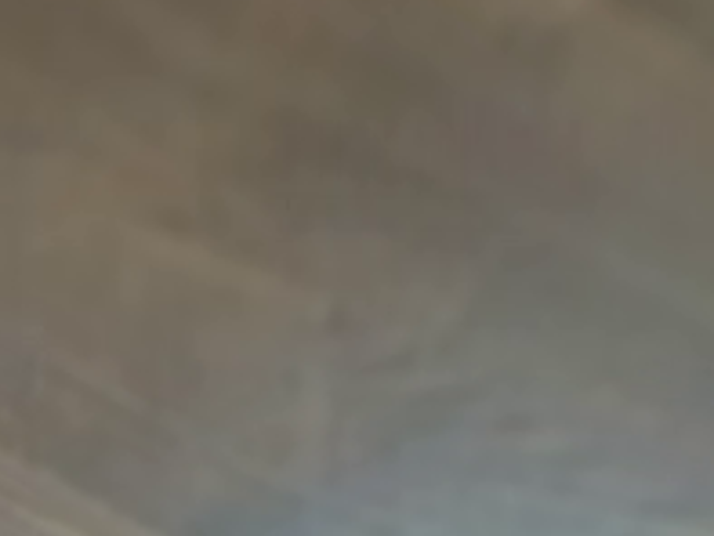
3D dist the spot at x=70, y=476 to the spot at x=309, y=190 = 16.4 cm.
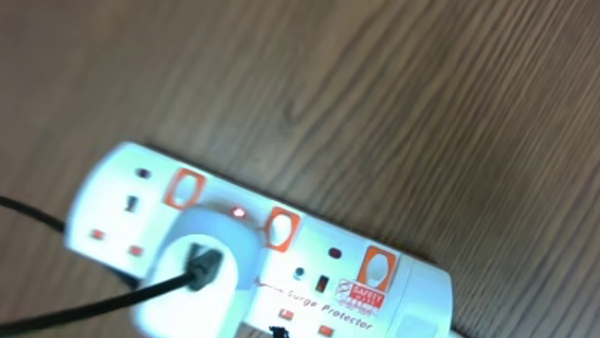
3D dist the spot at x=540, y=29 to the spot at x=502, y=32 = 2.0 cm.
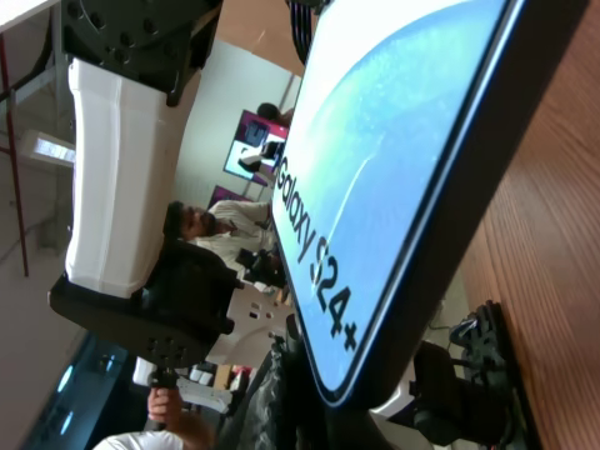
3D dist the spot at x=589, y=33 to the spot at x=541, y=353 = 47.0 cm.
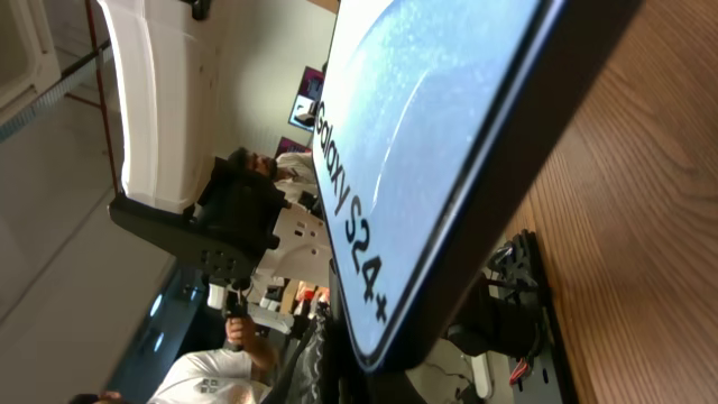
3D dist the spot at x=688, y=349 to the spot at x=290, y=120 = 343.5 cm.
